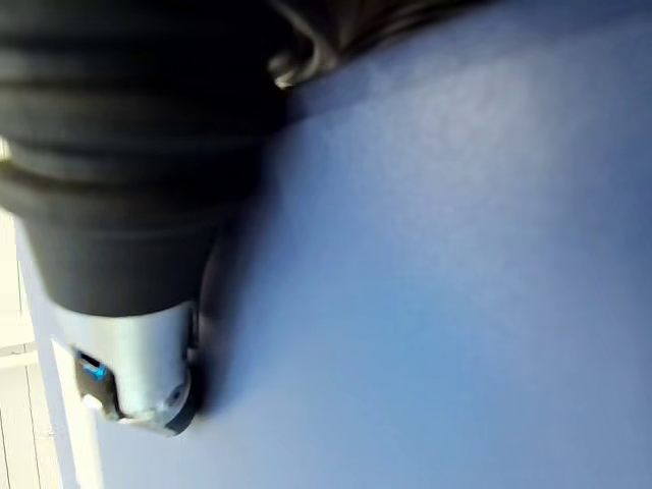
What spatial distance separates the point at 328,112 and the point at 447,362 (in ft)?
0.206

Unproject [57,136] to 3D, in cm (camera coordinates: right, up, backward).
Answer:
(-5.3, 2.5, -6.2)

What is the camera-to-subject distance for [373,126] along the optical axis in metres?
0.068

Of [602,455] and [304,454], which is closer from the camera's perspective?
[602,455]

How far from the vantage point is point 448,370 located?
67 mm

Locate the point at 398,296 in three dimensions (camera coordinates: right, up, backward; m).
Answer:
(0.019, -0.009, -0.070)

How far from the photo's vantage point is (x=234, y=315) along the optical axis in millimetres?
101

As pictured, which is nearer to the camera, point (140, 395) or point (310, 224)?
point (310, 224)

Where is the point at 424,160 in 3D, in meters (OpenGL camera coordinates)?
(0.022, 0.020, -0.063)

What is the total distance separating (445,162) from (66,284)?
0.322ft

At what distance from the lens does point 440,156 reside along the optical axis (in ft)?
0.200

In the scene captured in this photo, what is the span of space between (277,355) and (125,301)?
45mm

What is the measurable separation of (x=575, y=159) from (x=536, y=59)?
18mm

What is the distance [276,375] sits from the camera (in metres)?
0.095

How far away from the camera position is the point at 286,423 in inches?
3.83

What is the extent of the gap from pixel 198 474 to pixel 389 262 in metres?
0.138

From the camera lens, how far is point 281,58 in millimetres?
70

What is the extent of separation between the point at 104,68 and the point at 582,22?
9.1 cm

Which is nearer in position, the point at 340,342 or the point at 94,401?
the point at 340,342

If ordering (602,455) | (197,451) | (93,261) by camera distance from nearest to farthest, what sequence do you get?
1. (602,455)
2. (93,261)
3. (197,451)

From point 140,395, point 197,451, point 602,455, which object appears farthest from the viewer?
point 197,451

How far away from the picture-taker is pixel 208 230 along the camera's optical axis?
0.082 m

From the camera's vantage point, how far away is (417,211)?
6.4 centimetres
